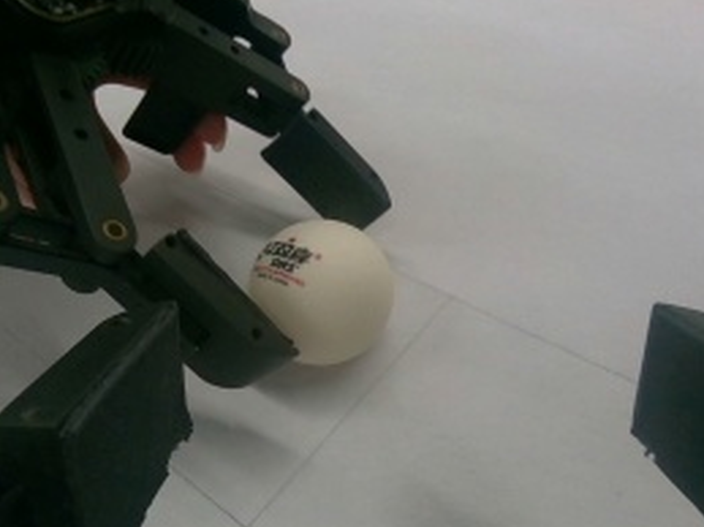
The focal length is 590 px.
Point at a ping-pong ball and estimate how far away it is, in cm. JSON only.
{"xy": [322, 286], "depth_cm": 14.5}
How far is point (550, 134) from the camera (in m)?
0.246
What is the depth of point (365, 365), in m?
0.172
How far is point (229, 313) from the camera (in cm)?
13.1
